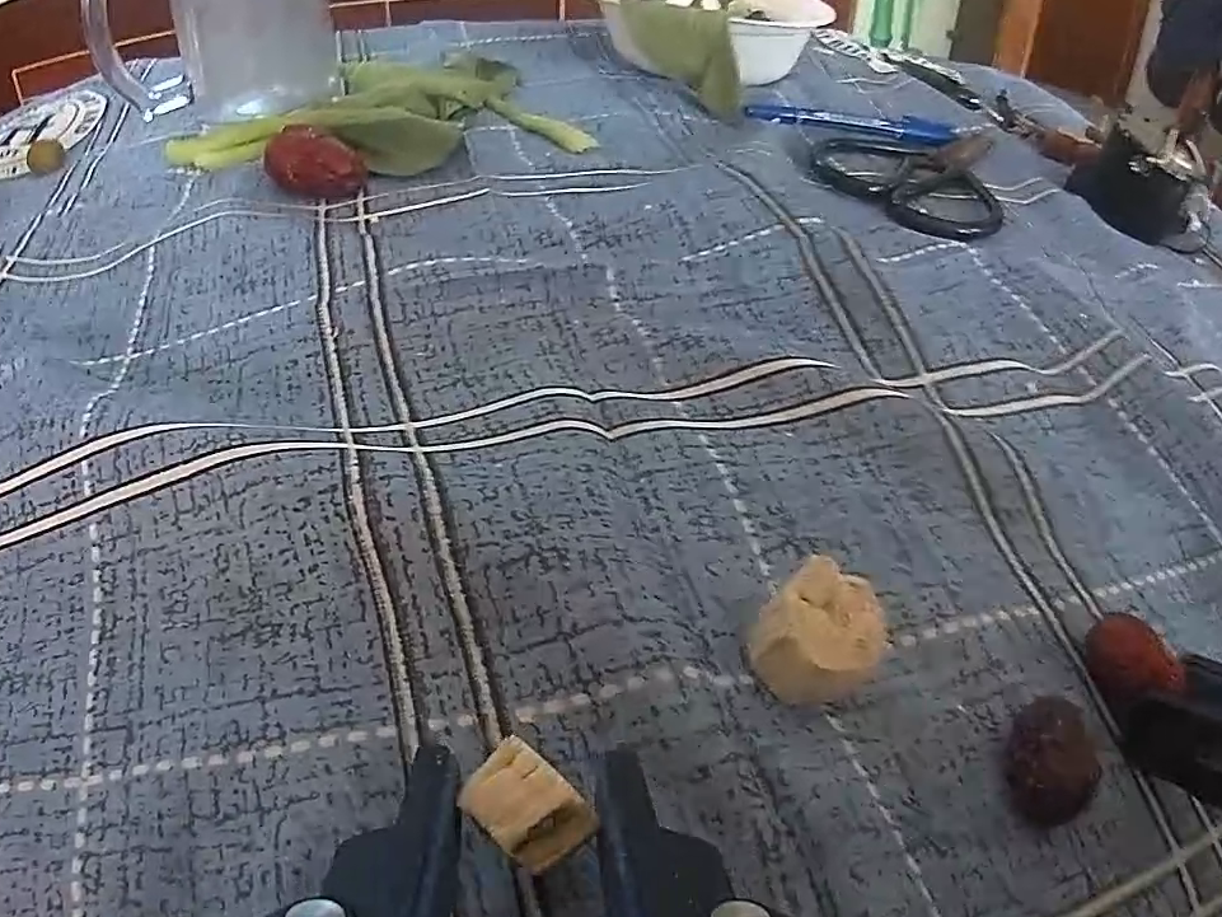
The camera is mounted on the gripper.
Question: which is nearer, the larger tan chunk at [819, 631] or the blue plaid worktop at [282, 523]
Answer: larger tan chunk

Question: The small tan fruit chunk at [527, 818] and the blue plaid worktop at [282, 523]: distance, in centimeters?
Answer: 9.9

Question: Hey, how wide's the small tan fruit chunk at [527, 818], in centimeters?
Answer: 1.8

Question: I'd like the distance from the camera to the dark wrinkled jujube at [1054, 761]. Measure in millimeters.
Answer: 122

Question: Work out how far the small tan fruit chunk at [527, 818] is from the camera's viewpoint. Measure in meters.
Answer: 0.106

